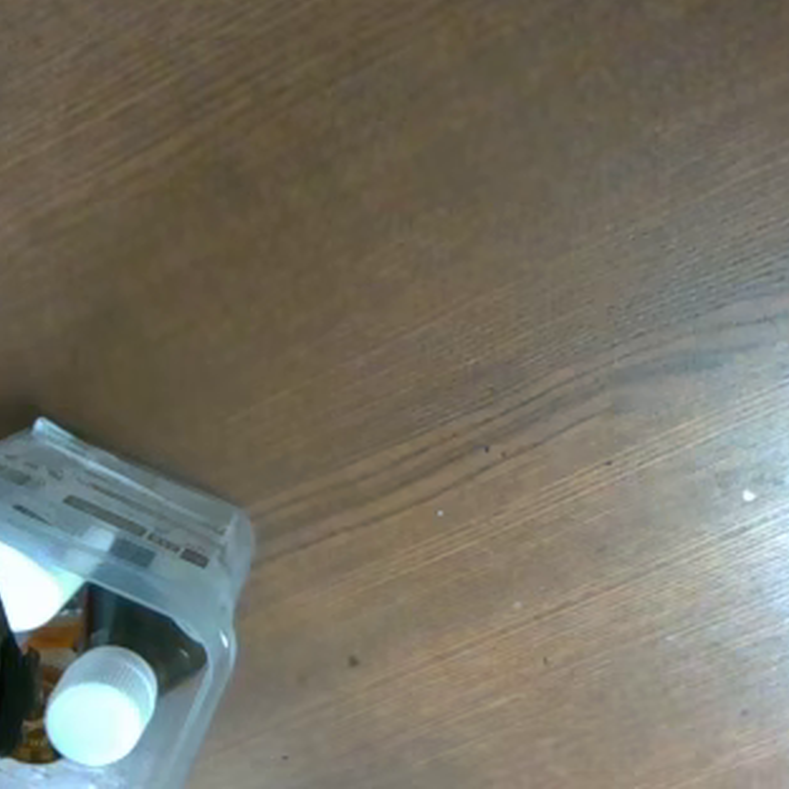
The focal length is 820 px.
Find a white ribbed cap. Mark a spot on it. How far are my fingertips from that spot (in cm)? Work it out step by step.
Where the fingertips would meet: pixel (403, 632), depth ≈ 9.5 cm
White ribbed cap: pixel (99, 709), depth ≈ 26.0 cm
Forward = object depth - fingertip depth = 26.0 - 9.5 = 16.5 cm
Right of the fingertips ≈ -9.7 cm
Down from the fingertips ≈ 8.6 cm
Distance = sqrt(forward^2 + right^2 + down^2) = sqrt(16.5^2 + (-9.7)^2 + 8.6^2) = 21.0 cm
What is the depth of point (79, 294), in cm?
34.0
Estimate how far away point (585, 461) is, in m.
0.349
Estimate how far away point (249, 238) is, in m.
0.334
